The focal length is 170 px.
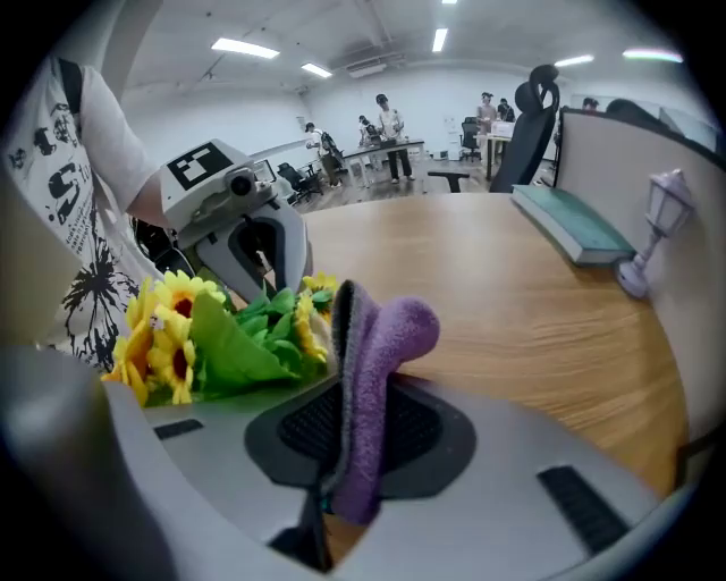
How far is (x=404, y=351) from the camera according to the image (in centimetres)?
9.1

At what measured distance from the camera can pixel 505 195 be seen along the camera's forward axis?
1.054 feet

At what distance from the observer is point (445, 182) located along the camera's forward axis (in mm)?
2531

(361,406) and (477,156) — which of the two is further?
(477,156)

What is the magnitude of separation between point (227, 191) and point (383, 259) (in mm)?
216

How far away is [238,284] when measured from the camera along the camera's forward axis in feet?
0.338

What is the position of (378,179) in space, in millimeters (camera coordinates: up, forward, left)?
(2399, 3424, -367)

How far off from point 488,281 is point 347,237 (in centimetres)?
26.0

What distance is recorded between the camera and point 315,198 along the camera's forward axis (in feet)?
12.234

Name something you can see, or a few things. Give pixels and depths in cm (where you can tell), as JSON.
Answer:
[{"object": "plant", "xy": [216, 339]}, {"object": "purple cloth", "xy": [380, 335], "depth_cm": 9.0}]

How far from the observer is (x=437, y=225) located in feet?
0.962

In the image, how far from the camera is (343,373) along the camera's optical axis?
0.279ft

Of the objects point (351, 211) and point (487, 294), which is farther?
point (351, 211)

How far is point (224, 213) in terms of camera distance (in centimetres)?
11.9

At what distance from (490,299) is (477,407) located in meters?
0.118

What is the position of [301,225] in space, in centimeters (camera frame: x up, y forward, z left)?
(5.3, 13.6, 5.2)

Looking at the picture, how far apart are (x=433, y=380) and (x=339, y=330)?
10.2 cm

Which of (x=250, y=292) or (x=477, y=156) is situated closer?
(x=250, y=292)
